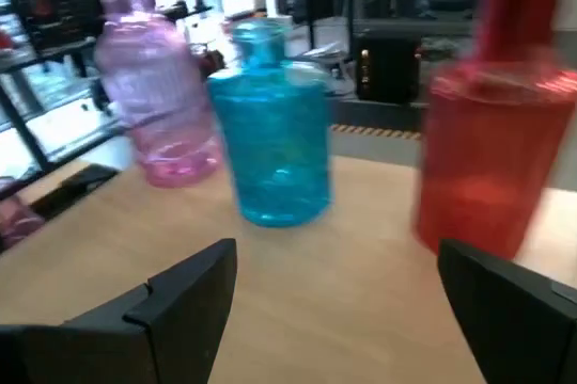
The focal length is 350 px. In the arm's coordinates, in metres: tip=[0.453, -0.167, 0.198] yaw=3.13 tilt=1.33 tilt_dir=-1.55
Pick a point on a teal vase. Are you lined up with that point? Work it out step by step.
Teal vase: at (275, 133)
Spot straight below the gripper: (352, 354)
Gap right in the image ≈ -0.027 m
Gap up in the image ≈ 0.082 m
Image right, in the arm's axes = (cos(yaw), sin(yaw)) = (cos(3.13), sin(3.13)) = (-1.000, 0.012)
Image up, in the arm's axes = (-sin(yaw), cos(yaw)) = (-0.012, -1.000)
Move = gap right × image right + gap up × image up = -0.027 × (-1.000, 0.012) + 0.082 × (-0.012, -1.000) = (0.026, -0.082) m
New position = tip + move = (0.453, -0.167) + (0.026, -0.082) = (0.479, -0.249) m
Length of the move = √(0.026² + (-0.082)²) = 0.086 m
Lined up (within 0.02 m)? 0.086 ≥ 0.02, so no
